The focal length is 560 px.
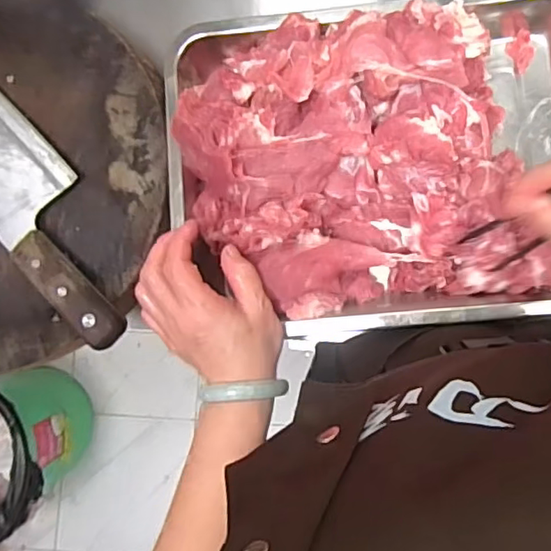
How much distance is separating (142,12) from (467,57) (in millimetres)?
326

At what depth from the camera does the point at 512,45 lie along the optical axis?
0.431m

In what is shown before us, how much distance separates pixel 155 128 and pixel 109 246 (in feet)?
0.342

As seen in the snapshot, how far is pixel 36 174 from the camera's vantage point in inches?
19.79

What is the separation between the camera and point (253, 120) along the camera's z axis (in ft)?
1.443

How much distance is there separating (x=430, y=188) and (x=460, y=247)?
5.3 cm

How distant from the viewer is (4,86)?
1.680 feet

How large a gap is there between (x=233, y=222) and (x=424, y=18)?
22.4 centimetres

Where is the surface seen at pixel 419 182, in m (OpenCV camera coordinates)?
(0.118, -0.078, 0.432)

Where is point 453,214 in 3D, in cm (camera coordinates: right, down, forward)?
(14.0, -5.0, 41.4)

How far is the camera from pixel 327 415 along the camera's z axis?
274mm

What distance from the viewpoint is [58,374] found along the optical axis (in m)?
1.361

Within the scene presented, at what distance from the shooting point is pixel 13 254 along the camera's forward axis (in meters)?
0.501

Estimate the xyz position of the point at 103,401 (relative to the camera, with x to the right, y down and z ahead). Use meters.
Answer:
(-0.376, 0.272, 1.467)

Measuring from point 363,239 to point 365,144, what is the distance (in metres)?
0.087

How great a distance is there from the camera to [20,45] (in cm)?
50.8

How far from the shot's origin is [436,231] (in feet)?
1.411

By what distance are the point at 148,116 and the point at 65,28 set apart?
10.9 centimetres
